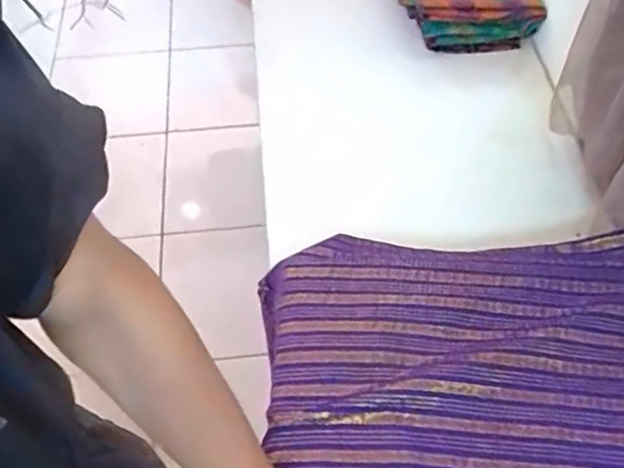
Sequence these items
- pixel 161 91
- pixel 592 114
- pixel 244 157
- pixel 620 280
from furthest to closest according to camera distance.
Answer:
pixel 161 91
pixel 244 157
pixel 592 114
pixel 620 280

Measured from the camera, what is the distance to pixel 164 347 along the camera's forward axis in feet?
1.316

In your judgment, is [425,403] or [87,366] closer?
[87,366]

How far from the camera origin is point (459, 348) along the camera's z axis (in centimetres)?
59.9

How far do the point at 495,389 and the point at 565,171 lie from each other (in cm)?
42.4

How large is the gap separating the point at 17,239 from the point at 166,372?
15.0 centimetres

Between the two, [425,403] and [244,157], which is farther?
[244,157]

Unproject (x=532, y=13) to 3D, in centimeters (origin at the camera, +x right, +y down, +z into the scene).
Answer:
(36.9, -36.8, 100.3)

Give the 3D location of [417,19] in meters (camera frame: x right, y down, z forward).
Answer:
(0.185, -0.373, 1.058)

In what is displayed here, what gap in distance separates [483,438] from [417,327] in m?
0.126

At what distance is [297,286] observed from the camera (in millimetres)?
656

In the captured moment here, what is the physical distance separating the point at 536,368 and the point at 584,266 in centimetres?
14.9

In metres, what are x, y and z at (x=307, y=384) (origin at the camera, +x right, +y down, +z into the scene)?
(-0.004, 0.149, 0.586)

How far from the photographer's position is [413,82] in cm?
104.0

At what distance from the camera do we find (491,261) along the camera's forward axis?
670 mm

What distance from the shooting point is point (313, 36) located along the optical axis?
1.180m

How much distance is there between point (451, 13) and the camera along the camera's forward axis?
1.010 m

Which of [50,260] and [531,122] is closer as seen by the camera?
[50,260]

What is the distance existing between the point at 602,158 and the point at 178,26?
7.360 feet

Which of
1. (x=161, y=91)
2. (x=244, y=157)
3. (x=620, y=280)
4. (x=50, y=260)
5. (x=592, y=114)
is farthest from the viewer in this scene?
(x=161, y=91)

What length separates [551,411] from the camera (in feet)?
1.853

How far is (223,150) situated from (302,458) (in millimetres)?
1811

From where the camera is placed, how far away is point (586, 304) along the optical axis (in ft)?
2.050
